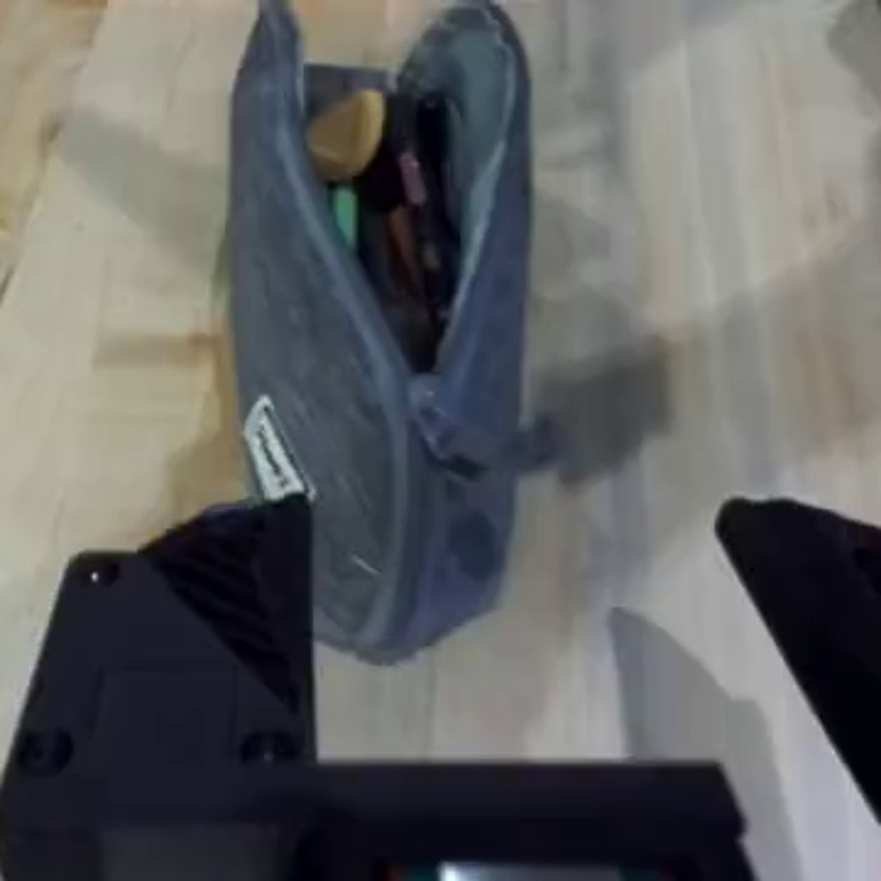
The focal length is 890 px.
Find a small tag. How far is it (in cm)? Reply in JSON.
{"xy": [277, 456], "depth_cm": 26.3}
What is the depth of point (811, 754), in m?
0.267
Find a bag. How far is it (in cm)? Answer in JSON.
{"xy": [375, 436], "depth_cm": 22.7}
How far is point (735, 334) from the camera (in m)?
0.342
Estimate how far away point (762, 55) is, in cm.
42.1
